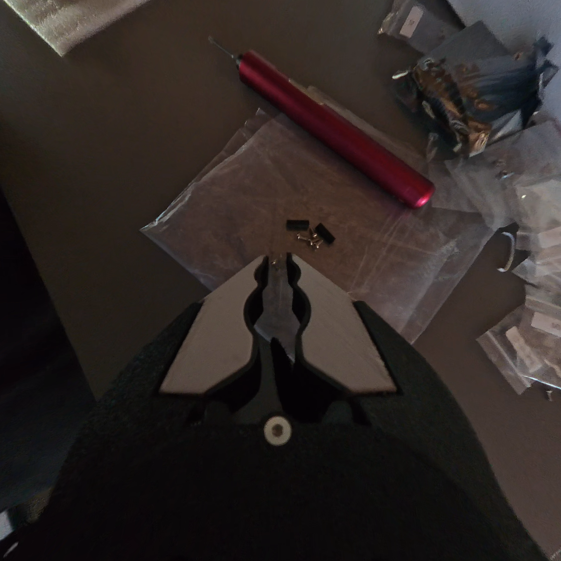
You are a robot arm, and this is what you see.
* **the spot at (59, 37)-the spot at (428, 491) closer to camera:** spot at (428, 491)
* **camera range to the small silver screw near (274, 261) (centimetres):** 15.9
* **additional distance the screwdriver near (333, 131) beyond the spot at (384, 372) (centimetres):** 9.4
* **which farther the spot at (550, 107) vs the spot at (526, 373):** spot at (550, 107)
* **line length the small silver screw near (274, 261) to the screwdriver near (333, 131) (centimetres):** 9.9
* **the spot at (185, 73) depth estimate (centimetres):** 18.3
